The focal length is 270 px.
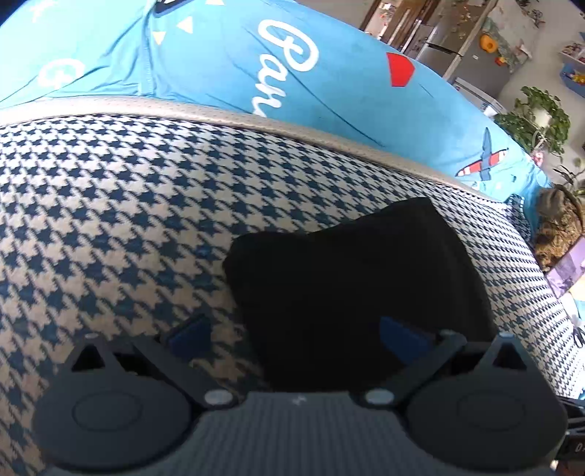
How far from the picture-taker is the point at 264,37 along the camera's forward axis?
251 mm

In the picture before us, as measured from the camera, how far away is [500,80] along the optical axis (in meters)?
1.51

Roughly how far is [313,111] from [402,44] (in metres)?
4.34

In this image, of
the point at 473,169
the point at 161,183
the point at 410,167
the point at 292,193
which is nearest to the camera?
the point at 161,183

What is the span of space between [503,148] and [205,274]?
680mm

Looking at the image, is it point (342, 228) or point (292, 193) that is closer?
point (342, 228)

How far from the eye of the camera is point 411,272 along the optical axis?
0.589 ft

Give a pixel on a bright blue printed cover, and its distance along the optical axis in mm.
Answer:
(292, 72), 289 mm

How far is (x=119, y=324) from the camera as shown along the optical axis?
127mm

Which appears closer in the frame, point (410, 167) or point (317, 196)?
point (317, 196)

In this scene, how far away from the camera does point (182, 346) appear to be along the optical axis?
9.9 cm

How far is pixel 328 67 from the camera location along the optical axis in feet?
0.97

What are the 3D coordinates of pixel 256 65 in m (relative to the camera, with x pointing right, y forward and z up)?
(-0.051, 0.271, 0.226)

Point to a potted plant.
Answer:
(538,116)

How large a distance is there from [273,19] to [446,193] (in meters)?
0.39

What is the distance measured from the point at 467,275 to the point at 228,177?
0.715ft

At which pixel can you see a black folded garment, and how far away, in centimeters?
(347,278), 16.9 centimeters

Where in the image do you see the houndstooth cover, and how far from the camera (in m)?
(109,219), 0.159 m

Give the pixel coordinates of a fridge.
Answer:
(450,46)

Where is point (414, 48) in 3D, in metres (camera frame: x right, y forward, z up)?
(1.251, 2.133, 2.206)

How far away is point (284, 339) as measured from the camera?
138mm

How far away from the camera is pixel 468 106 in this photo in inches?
15.65
